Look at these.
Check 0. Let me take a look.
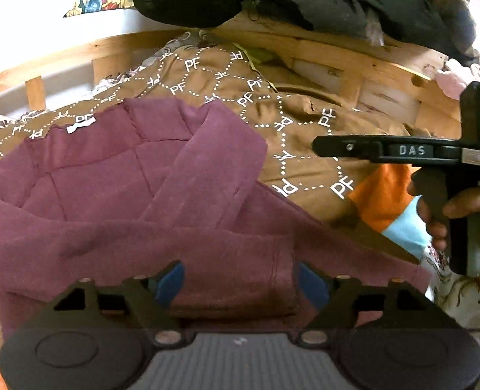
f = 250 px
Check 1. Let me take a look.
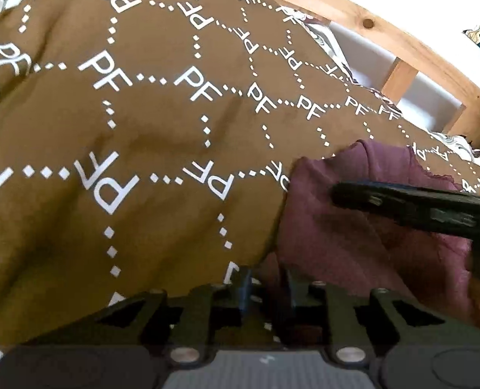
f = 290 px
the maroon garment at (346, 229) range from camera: 200 mm
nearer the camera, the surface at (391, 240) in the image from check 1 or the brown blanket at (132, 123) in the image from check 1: The brown blanket at (132, 123) in the image from check 1
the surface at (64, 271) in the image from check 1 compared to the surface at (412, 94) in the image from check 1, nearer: The surface at (64, 271) in the image from check 1
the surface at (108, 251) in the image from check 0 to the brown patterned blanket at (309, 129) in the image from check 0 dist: 324 mm
